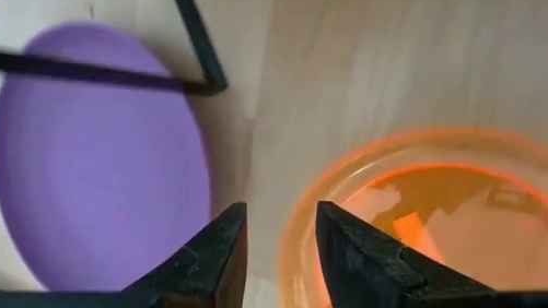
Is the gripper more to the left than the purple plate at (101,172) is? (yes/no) no
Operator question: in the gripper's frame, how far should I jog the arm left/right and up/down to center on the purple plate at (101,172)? left by 122 millimetres; down by 41 millimetres
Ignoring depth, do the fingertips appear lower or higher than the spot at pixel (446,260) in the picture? higher
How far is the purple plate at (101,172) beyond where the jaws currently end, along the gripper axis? roughly 140 millimetres
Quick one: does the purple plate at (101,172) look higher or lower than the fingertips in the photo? higher
